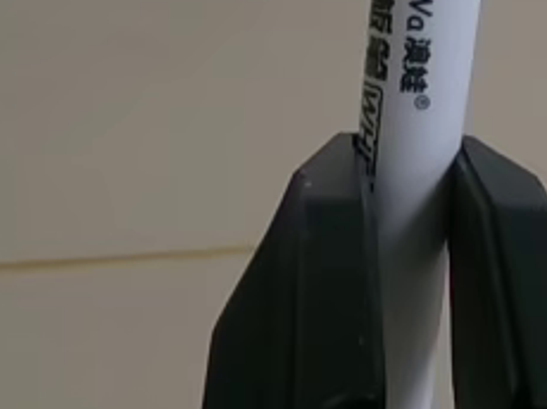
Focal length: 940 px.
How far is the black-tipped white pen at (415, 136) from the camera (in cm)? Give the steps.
Real span ≈ 1.3 cm
Endpoints: (360, 130), (459, 141)
Apparent span = √((459 − 360)² + (141 − 130)²) = 100 px
Distance = focal length × real span ÷ apparent span = 940 × 1.3 ÷ 100 = 12.2 cm
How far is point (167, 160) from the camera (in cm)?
54.0
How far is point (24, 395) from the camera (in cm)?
38.0
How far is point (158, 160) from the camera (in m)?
0.540
